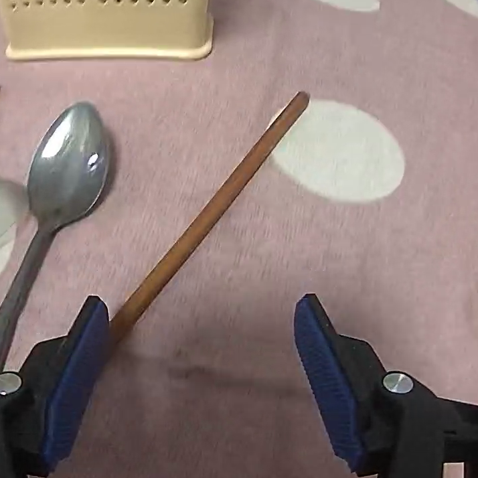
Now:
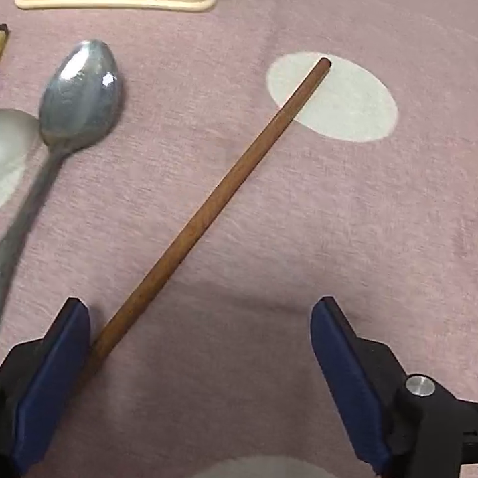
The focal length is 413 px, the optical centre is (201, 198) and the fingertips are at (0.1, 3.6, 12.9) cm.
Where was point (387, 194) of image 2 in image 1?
[393, 260]
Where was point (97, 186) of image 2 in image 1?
[87, 263]
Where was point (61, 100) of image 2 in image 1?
[48, 169]
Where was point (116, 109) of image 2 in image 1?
[106, 177]
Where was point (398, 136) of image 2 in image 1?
[405, 191]
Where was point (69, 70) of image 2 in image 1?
[57, 136]
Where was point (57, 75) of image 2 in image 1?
[44, 142]
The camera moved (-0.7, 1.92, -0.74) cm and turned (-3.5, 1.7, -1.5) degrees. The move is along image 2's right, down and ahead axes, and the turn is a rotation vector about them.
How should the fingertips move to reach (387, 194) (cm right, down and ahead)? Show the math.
In image 1: (393, 260)
Lens distortion: too large to triangulate
Estimated depth ≈ 16.7 cm
Right of the camera ≈ 8.1 cm
Down from the camera ≈ -0.2 cm
Offset = (right, down, depth) − fingertips = (8.1, -0.2, 16.7) − (0.1, 3.6, 12.9) = (8.0, -3.8, 3.8) cm
Would the fingertips close on that exact spot? no
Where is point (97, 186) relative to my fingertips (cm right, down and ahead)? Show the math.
In image 1: (87, 263)
Lens distortion: small
Corrected for the turn = (87, 263) rotated by (3.5, -1.7, 1.5) degrees = (73, 235)
Disparity in y = 235 − 186 = 49 px
Pixels from centre = 235 − 198 = 37 px
Depth = (focal length × move down − pixels from centre × move ahead) / disparity = (413 × 1.92 − 37 × (-0.74)) / 49 = (792.96 − (-27.38)) / 49 = 820.34 / 49 = 16.7 cm
Right of the camera = (x − centre x) × depth / focal length = (97 − 201) × 16.7 / 413 = -4.2 cm
Down from the camera = (y − centre y) × depth / focal length = (186 − 198) × 16.7 / 413 = -0.5 cm
Offset = (right, down, depth) − fingertips = (-4.2, -0.5, 16.7) − (0.1, 3.6, 12.9) = (-4.3, -4.1, 3.8) cm
Would the fingertips close on that exact spot? no
